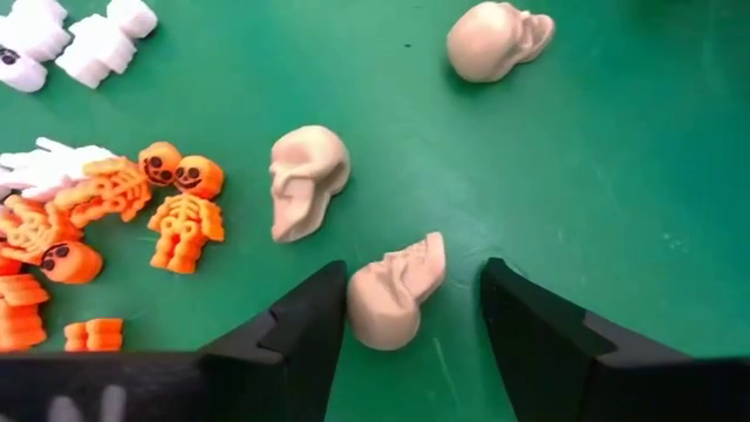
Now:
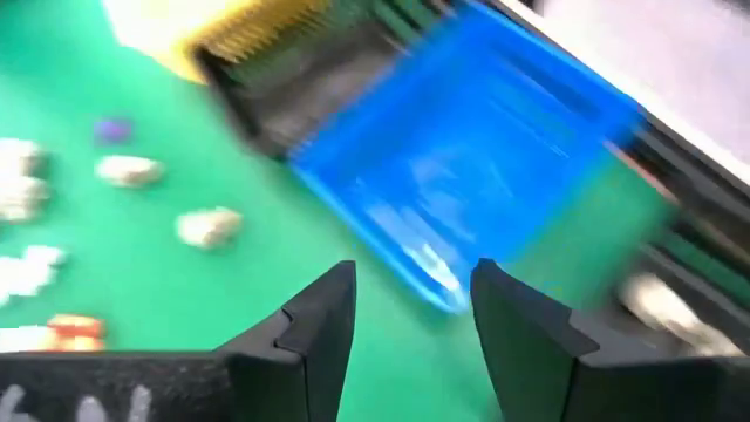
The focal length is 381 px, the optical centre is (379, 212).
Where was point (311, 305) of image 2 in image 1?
on the gripper
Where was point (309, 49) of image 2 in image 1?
out of view
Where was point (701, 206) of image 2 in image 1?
out of view
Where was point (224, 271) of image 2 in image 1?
[490, 142]
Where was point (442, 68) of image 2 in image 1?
out of view
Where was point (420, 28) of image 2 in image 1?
out of view
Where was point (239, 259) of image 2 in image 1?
[526, 126]
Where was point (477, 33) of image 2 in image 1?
out of view
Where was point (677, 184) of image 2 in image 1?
out of view
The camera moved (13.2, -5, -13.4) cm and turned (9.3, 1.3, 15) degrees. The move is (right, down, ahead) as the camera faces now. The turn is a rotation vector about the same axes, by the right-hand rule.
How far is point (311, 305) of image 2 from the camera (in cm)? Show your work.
Same point in image 1: it moves with the camera, so can't triangulate
Estimated depth ≈ 7.5 cm
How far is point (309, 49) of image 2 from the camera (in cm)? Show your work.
Same point in image 1: out of view, so can't triangulate
Estimated depth ≈ 31.0 cm
